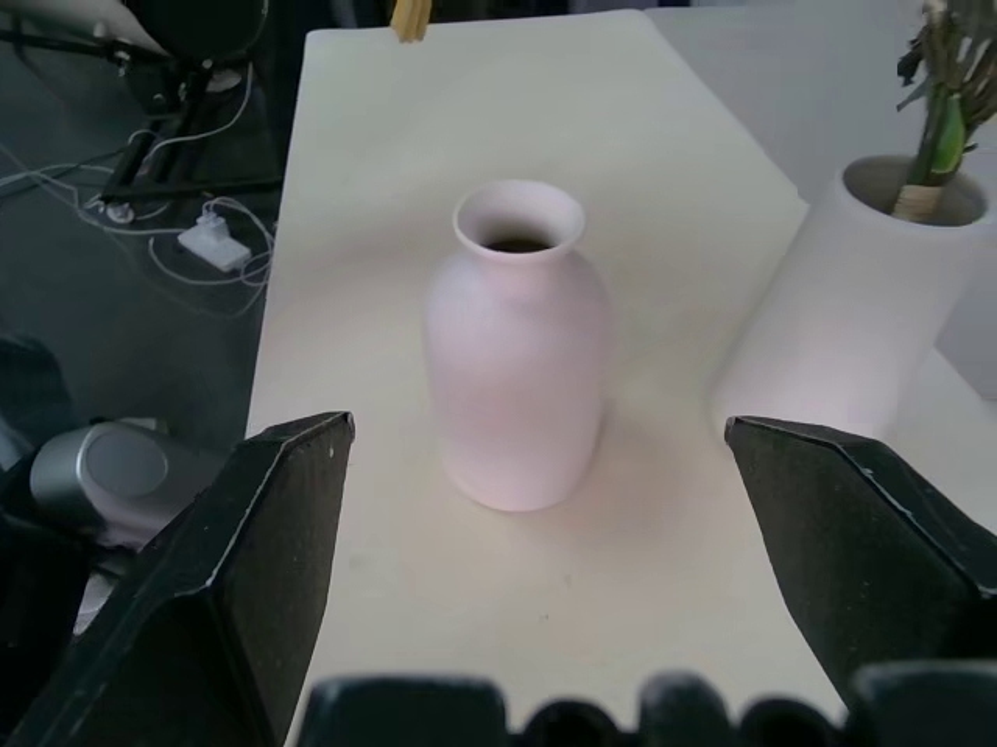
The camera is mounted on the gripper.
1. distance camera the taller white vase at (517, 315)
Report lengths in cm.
I'd say 21.5 cm.
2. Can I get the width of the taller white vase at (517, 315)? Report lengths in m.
It's about 0.072 m across.
